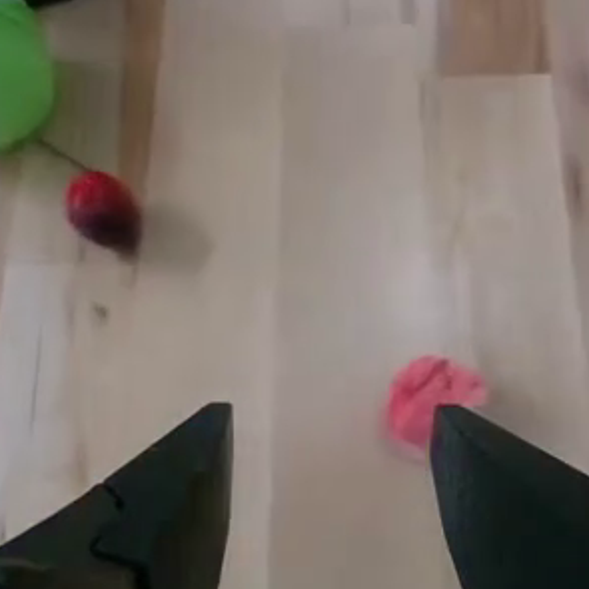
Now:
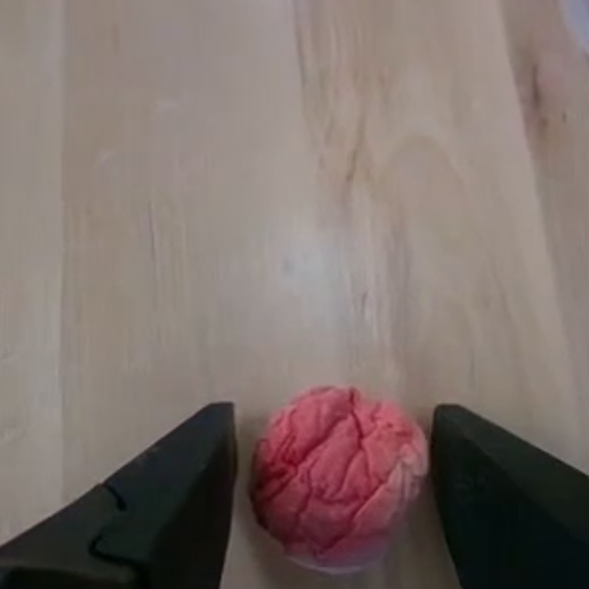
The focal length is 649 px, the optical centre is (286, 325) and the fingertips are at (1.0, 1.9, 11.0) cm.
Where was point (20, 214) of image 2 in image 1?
[252, 247]
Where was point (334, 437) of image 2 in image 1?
[434, 380]
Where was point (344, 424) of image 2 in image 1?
[439, 376]
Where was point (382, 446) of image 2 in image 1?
[461, 389]
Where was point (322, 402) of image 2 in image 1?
[427, 364]
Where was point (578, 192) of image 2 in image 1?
out of view
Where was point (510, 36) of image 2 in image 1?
[562, 151]
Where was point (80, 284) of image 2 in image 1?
[286, 290]
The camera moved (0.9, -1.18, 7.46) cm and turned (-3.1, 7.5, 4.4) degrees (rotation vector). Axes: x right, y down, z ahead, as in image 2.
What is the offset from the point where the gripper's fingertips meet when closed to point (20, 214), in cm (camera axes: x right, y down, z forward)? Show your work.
Match in image 1: (252, 247)
Lens distortion: small
Corrected for the turn = (252, 247) rotated by (3.1, -7.5, -4.4) degrees = (158, 216)
Disparity in x = 158 - 20 = 138 px
Pixels from centre = 158 - 286 = -128 px
Depth = (focal length * move right - pixels from centre * move ahead) / disparity = (649 * 0.9 - (-128) * 7.46) / 138 = (584.1 - (-954.88)) / 138 = 1538.98 / 138 = 11.2 cm
Right of the camera = (x - centre x) * depth / focal length = (20 - 286) * 11.2 / 649 = -4.6 cm
Down from the camera = (y - centre y) * depth / focal length = (214 - 325) * 11.2 / 649 = -1.9 cm
From the fingertips = (right, down, depth) - fingertips = (-4.6, -1.9, 11.2) - (1.0, 1.9, 11.0) = (-5.6, -3.8, 0.2) cm
Between the fingers? no
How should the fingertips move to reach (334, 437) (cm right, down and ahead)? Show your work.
Match in image 1: (434, 380)
Lens distortion: small
Corrected for the turn = (434, 380) rotated by (3.1, -7.5, -4.4) degrees = (349, 336)
Disparity in y = 336 - 437 = -101 px
Pixels from centre = 336 - 325 = 11 px
Depth = (focal length * move down - pixels from centre * move ahead) / disparity = (649 * (-1.18) - 11 * 7.46) / (-101) = (-765.82 - 82.06) / (-101) = -847.88 / (-101) = 8.4 cm
Right of the camera = (x - centre x) * depth / focal length = (334 - 286) * 8.4 / 649 = 0.6 cm
Down from the camera = (y - centre y) * depth / focal length = (437 - 325) * 8.4 / 649 = 1.4 cm
From the fingertips = (right, down, depth) - fingertips = (0.6, 1.4, 8.4) - (1.0, 1.9, 11.0) = (-0.4, -0.5, -2.6) cm
Between the fingers? maybe
